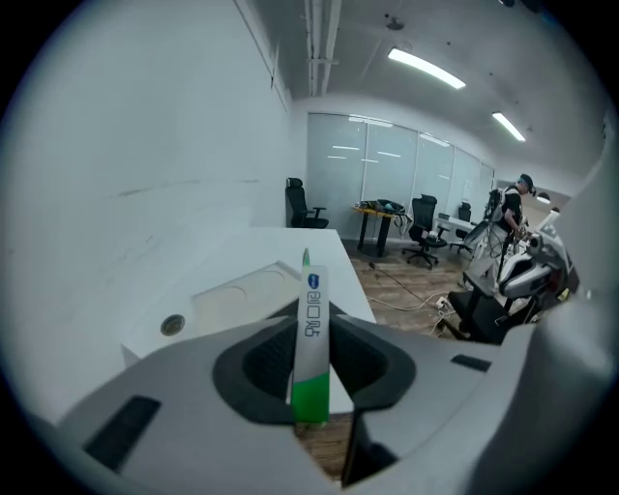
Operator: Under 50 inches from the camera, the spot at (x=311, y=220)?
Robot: nope
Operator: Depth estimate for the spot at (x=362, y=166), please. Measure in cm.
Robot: 234.8 centimeters
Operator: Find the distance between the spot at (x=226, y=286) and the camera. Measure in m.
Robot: 0.291 meters
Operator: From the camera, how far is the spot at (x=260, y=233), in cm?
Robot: 83.9 centimeters
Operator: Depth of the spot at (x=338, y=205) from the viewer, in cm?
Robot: 266.0 centimeters
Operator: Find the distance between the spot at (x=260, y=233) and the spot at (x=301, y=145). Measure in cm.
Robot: 209.0 centimeters
